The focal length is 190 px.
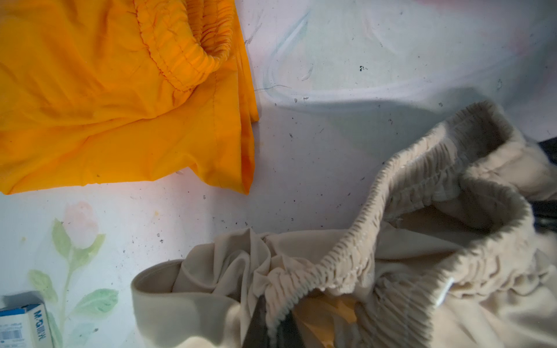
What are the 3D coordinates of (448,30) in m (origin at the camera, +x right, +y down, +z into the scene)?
(0.147, -0.122, 0.163)

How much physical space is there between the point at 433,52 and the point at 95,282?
0.378 m

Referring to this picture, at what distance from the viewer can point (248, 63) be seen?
6.68 inches

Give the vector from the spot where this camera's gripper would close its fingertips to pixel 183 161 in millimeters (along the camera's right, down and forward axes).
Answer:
(-69, -70, 61)

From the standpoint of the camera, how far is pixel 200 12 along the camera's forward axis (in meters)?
0.147

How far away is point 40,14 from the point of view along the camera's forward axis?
126 millimetres

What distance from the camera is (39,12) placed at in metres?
0.126

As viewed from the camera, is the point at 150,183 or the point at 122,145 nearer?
the point at 122,145

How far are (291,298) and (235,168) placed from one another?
0.338 feet

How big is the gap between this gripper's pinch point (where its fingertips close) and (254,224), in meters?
0.096

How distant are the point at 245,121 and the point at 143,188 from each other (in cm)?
11.9

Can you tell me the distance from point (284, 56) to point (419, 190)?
15.1 cm

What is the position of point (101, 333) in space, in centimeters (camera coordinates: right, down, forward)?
(-18.2, 14.5, 20.7)

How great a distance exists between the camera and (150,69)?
141mm

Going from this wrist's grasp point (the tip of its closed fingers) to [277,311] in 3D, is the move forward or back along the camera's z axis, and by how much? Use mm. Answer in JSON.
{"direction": "back", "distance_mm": 23}

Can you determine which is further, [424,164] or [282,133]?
[282,133]

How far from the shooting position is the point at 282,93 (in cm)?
17.6

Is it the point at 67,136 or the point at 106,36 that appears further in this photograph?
the point at 67,136

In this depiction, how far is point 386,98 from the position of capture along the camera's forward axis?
0.170 m

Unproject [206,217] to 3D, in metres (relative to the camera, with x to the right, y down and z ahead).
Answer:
(-0.064, 0.027, 0.189)

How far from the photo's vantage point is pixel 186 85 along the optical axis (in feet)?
0.477

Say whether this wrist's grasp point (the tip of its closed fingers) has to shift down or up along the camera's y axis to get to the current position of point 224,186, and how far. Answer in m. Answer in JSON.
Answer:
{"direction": "up", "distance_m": 0.052}

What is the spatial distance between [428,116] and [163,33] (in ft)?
0.702

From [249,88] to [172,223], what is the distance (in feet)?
0.456

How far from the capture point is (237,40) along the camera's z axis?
0.168m
